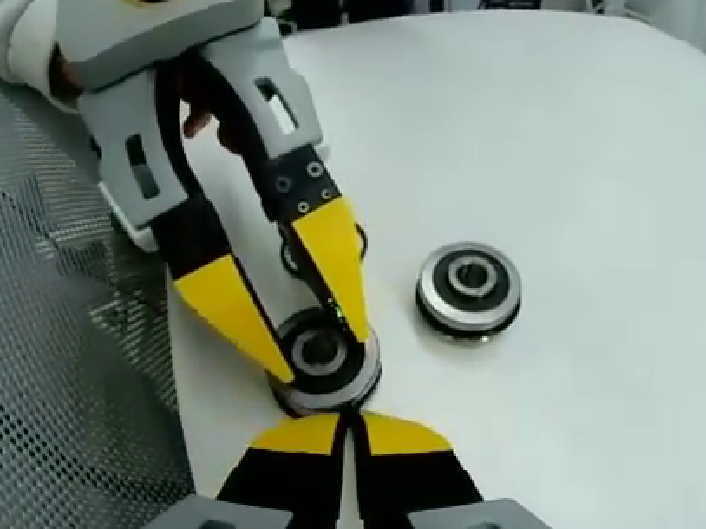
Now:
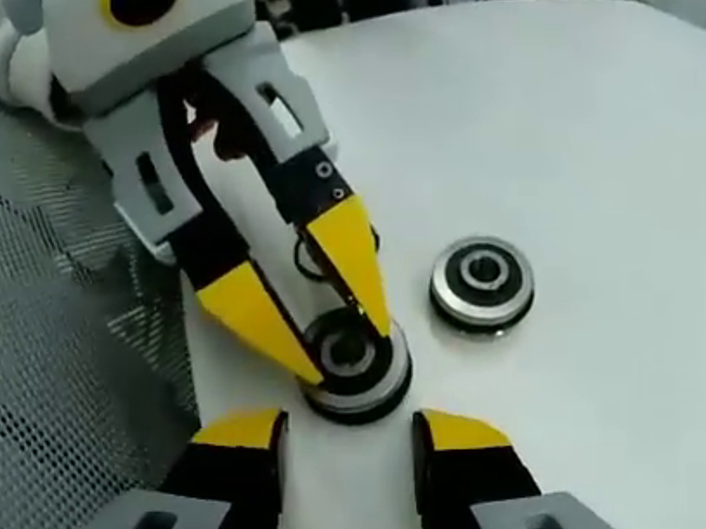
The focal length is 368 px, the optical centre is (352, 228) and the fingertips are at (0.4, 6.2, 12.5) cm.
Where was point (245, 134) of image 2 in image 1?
[239, 128]
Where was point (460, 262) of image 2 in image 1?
[448, 267]
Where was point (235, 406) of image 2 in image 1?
[209, 402]
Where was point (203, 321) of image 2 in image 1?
[181, 313]
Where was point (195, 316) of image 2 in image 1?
[175, 308]
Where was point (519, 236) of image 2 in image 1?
[509, 244]
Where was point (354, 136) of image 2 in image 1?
[349, 132]
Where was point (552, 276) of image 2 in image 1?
[537, 285]
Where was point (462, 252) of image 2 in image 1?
[450, 257]
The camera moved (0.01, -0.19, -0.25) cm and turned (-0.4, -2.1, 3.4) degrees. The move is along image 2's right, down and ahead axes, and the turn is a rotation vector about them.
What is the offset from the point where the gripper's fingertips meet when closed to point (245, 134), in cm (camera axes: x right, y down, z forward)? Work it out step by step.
Match in image 1: (239, 128)
Lens distortion: small
Without the rotation = (239, 128) rotated by (0.4, 2.1, -3.4) degrees = (248, 133)
Disparity in x = 248 − 245 = 3 px, too small to triangulate
Estimated depth ≈ 13.1 cm
Right of the camera ≈ -4.0 cm
Down from the camera ≈ -3.5 cm
From the fingertips = (right, down, depth) − fingertips = (-4.0, -3.5, 13.1) − (0.4, 6.2, 12.5) = (-4.4, -9.7, 0.6) cm
If I closed now, would that point be between the fingertips? no
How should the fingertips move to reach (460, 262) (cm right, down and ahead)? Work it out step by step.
Match in image 1: (448, 267)
Lens distortion: small
Without the rotation = (448, 267) rotated by (0.4, 2.1, -3.4) degrees = (465, 259)
Disparity in x = 465 − 460 = 5 px, too small to triangulate
Estimated depth ≈ 14.2 cm
Right of the camera ≈ 4.3 cm
Down from the camera ≈ 1.4 cm
From the fingertips = (right, down, depth) − fingertips = (4.3, 1.4, 14.2) − (0.4, 6.2, 12.5) = (3.9, -4.8, 1.7) cm
If I closed now, would that point be between the fingertips? no
